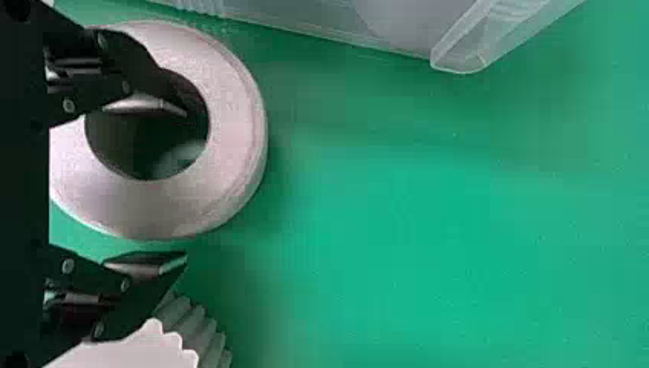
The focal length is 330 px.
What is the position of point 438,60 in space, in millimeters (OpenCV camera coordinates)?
(71, -80, 208)

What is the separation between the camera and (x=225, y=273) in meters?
0.19

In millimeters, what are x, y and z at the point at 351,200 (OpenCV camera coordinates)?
(16, 8, 207)

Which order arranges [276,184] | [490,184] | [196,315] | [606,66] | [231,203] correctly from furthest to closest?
1. [606,66]
2. [490,184]
3. [276,184]
4. [196,315]
5. [231,203]

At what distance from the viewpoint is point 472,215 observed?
218 mm

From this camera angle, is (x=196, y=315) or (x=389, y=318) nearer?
(x=196, y=315)

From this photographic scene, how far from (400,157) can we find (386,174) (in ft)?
0.05

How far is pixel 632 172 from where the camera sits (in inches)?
9.56

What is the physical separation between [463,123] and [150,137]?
7.86 inches

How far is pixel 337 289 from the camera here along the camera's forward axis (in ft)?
0.65

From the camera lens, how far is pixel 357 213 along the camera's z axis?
0.21m

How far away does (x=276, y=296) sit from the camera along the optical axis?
0.19 meters

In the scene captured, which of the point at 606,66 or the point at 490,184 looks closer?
the point at 490,184

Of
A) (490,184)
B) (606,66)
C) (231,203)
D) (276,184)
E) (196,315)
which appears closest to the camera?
(231,203)

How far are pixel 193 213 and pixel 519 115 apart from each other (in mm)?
224

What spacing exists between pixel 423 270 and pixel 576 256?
0.373 ft

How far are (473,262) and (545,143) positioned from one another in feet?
0.34

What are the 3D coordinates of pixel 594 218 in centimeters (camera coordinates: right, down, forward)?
(19.1, 2.2, 23.3)

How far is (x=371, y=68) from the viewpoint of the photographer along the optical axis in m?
0.22

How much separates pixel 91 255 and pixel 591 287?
320 millimetres

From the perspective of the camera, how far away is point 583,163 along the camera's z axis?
237 mm

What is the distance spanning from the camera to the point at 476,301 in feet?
0.69

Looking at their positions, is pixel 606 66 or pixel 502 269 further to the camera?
pixel 606 66
